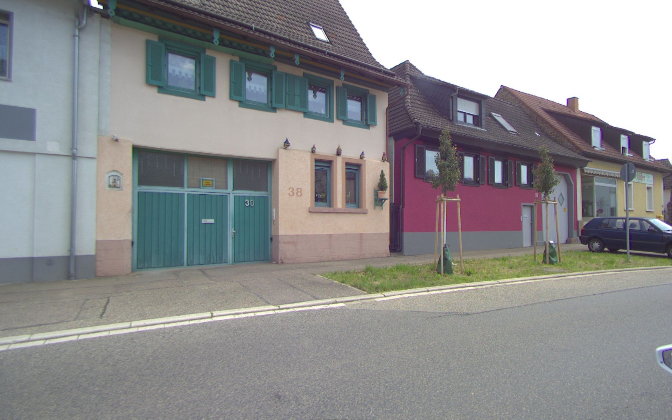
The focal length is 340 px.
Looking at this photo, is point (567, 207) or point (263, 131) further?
point (567, 207)

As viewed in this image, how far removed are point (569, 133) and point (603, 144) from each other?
11.4ft

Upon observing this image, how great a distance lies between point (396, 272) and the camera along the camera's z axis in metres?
8.17

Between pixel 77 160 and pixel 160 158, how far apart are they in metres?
1.73

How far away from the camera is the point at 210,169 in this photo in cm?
949

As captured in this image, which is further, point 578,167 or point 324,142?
point 578,167

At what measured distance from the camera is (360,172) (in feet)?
38.0

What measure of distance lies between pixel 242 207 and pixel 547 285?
25.5 feet

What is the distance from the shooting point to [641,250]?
45.2 ft

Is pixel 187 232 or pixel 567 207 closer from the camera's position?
pixel 187 232

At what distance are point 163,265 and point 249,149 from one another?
370 cm

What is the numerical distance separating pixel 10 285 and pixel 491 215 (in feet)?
51.8

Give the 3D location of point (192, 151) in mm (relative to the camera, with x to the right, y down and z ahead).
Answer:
(-3902, -1573, 9207)

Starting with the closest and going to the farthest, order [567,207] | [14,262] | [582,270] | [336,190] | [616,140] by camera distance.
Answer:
[14,262] → [582,270] → [336,190] → [567,207] → [616,140]

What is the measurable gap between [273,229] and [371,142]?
4613 millimetres

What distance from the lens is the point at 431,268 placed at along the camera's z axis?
904cm

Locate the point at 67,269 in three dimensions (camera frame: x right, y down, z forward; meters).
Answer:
(-5.73, 1.16, 7.30)

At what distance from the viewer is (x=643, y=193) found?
81.5 ft

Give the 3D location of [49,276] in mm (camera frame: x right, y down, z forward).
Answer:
(-6004, 1275, 7160)

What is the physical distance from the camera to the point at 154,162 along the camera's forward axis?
8.71 meters

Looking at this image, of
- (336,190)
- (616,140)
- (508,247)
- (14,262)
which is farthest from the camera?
(616,140)

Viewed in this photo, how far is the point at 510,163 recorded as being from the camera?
16.2 metres

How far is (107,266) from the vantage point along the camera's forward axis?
7.78 metres
